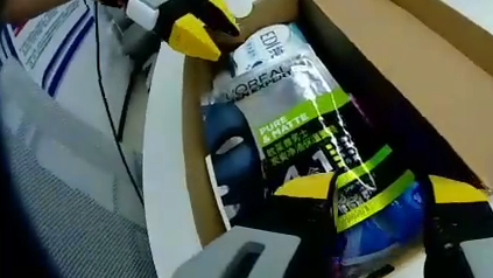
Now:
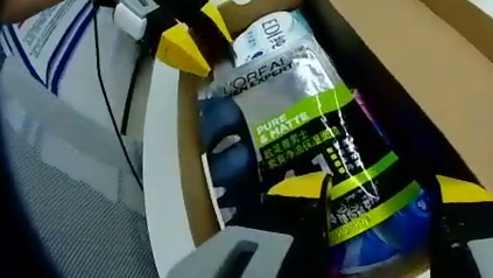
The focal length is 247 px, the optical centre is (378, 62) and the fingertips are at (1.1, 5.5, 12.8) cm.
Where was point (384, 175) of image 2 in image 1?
[380, 167]
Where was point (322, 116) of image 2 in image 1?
[320, 116]
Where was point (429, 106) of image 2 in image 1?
[421, 106]
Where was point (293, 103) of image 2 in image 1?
[292, 106]
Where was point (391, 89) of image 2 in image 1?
[385, 91]
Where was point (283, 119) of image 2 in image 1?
[284, 121]
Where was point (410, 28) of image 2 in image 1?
[401, 38]
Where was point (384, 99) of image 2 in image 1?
[378, 100]
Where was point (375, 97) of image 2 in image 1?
[370, 99]
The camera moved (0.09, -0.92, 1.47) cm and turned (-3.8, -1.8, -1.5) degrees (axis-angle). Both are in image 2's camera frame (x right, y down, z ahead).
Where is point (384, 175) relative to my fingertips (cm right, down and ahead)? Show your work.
Same point in image 1: (380, 167)
Lens distortion: small
With the camera's turn undone = (380, 167) rotated by (3.8, 1.8, 1.5) degrees = (385, 148)
Parallax in y = 148 - 175 = -27 px
Pixels from centre = 148 - 62 = 86 px
Depth = (focal length × move down - pixels from centre × move ahead) / parallax = (247 × (-0.92) - 86 × 1.47) / (-27) = (-227.24 - 126.42) / (-27) = -353.66 / (-27) = 13.1 cm
Right of the camera ≈ 0.3 cm
Down from the camera ≈ 6.5 cm
Offset = (right, down, depth) - fingertips = (0.3, 6.5, 13.1) - (1.1, 5.5, 12.8) = (-0.8, 1.0, 0.3) cm
If I closed now, would that point be between the fingertips? yes
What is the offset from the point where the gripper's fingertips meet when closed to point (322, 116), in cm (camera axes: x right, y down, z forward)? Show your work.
Same point in image 1: (320, 116)
Lens distortion: small
With the camera's turn undone = (320, 116) rotated by (3.8, 1.8, 1.5) degrees = (328, 97)
Parallax in y = 97 - 116 = -19 px
Pixels from centre = 97 - 62 = 35 px
Depth = (focal length × move down - pixels from centre × move ahead) / parallax = (247 × (-0.92) - 35 × 1.47) / (-19) = (-227.24 - 51.45) / (-19) = -278.69 / (-19) = 14.7 cm
Right of the camera ≈ -3.5 cm
Down from the camera ≈ 3.3 cm
Offset = (right, down, depth) - fingertips = (-3.5, 3.3, 14.7) - (1.1, 5.5, 12.8) = (-4.6, -2.2, 1.9) cm
If I closed now, would that point be between the fingertips? no
